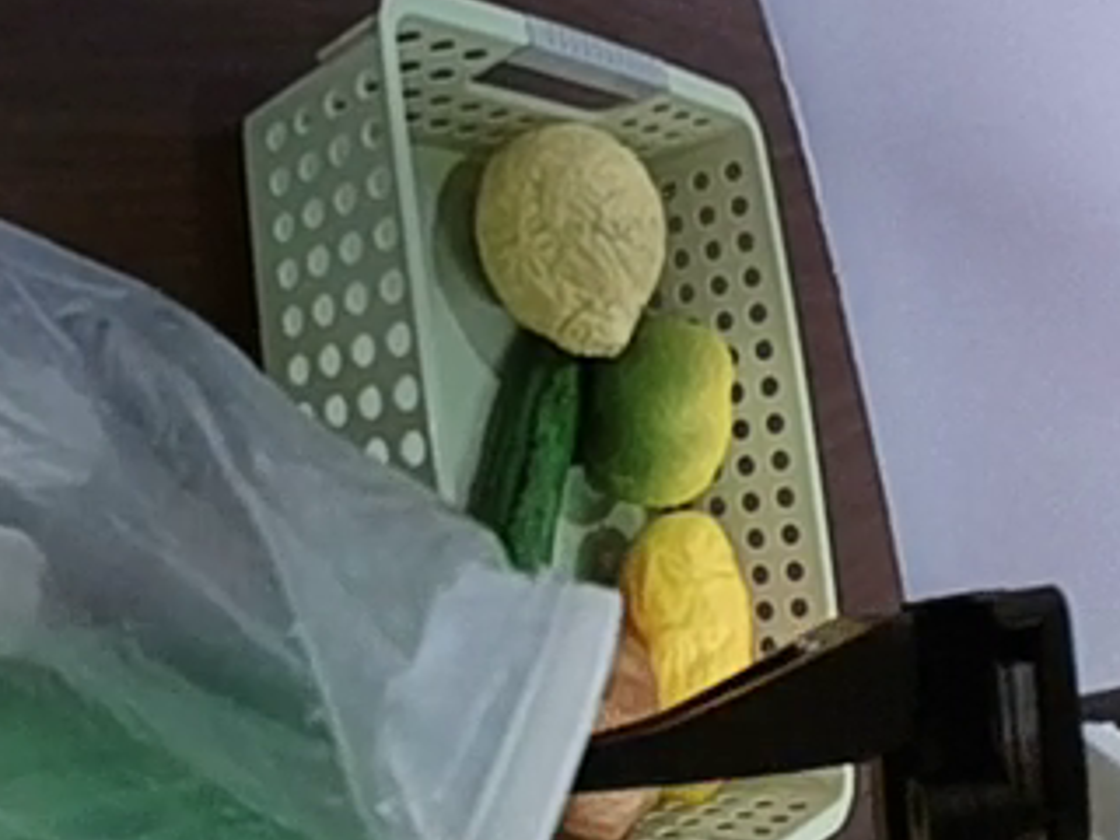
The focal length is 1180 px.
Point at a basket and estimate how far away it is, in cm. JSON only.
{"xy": [390, 334], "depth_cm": 32.4}
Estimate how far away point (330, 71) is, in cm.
34.8
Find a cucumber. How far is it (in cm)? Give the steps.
Pixel: (530, 449)
Endpoints: (485, 443), (571, 461)
Span in the image = sqrt((571 - 485)**2 + (461 - 443)**2) = 88 px
Actual span ~ 3.2 cm
Depth = focal length * actual span / span in the image = 1180 * 3.2 / 88 = 42.9 cm
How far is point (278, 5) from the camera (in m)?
0.406
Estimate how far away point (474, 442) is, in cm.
42.7
